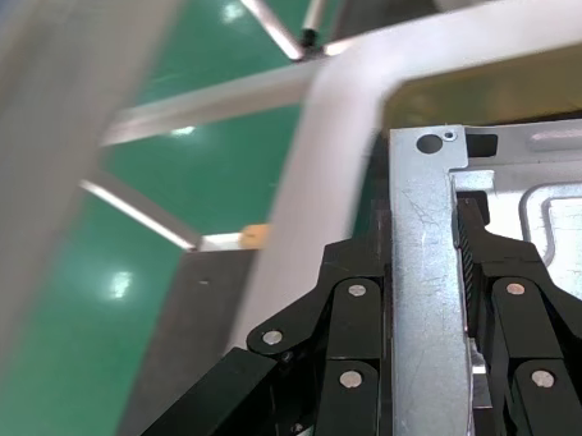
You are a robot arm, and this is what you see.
Distance of the spot at pixel x=49, y=365 from the lens?
Looking through the camera, the spot at pixel x=49, y=365 is about 95.9 cm away.
the spot at pixel x=292, y=336 or the spot at pixel x=514, y=175 nearer to camera
Between the spot at pixel x=292, y=336 and the spot at pixel x=514, y=175, the one more in the foreground is the spot at pixel x=292, y=336.
For the log: distance between the spot at pixel x=514, y=175 and the spot at pixel x=58, y=132?
The spot at pixel x=514, y=175 and the spot at pixel x=58, y=132 are 14.8 cm apart.
the spot at pixel x=531, y=269 further than 7.7 cm from cam
True or false?
True
How far does the spot at pixel x=452, y=342 sit from the spot at pixel x=86, y=409?
The direct distance between the spot at pixel x=86, y=409 and the spot at pixel x=452, y=342 works out to 97.0 cm.
Hey, which is nearer the camera, the spot at pixel x=58, y=132 or the spot at pixel x=86, y=409?
Of the spot at pixel x=58, y=132 and the spot at pixel x=86, y=409, the one in front from the camera's view is the spot at pixel x=58, y=132.
